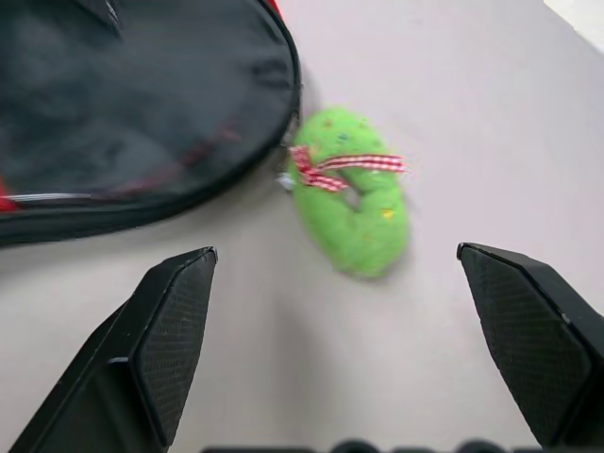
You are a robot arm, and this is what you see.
Operator: What is the depth value of point <167, 319>?
Robot: 71 mm
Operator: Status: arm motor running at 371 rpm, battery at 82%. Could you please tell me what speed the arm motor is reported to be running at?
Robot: The arm motor is reported to be running at 371 rpm.
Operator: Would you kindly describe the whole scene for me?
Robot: A pale, plain surface fills most of the view, with part of a dark, rounded case or bag with red parts at the upper left. Beside it lies a plush-looking green ring with small colourful specks and a red and white checked ribbon. Two black gripper fingers reach in from the lower left and lower right, with nothing held between them.
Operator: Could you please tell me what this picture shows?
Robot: It shows a soft green ring-shaped item with a red and white checked ribbon, lying on a pale surface next to a dark zippered case or bag, with two black gripper fingers in the foreground.
Operator: I want to know how far point <99, 241> is from the camera.
Robot: 152 mm
